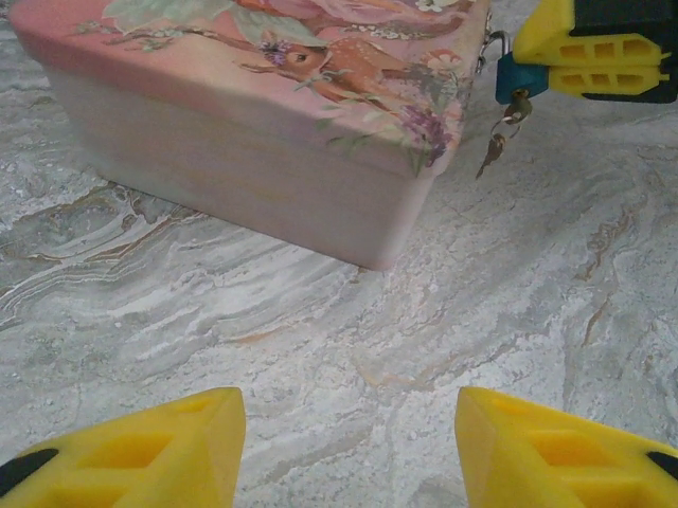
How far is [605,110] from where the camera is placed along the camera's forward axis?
32.1 centimetres

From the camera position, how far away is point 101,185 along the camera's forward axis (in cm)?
22.1

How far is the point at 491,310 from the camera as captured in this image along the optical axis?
0.695 ft

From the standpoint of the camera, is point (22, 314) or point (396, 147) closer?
point (396, 147)

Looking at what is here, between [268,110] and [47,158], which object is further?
[47,158]

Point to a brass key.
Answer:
(494, 148)

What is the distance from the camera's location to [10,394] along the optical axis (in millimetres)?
163

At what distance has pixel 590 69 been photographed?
0.613ft

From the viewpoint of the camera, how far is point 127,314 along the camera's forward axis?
0.610 feet

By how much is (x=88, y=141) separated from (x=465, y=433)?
0.679 feet

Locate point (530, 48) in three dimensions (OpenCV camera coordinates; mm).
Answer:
(87, -96, 192)

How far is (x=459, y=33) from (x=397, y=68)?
0.040 metres

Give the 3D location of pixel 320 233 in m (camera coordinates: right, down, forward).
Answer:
(-0.011, -0.010, 0.201)

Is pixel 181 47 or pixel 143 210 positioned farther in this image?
pixel 143 210

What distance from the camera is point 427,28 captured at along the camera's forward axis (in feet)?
0.593

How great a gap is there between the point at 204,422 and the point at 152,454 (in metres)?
0.011

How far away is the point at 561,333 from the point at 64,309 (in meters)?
0.238

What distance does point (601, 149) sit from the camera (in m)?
0.294
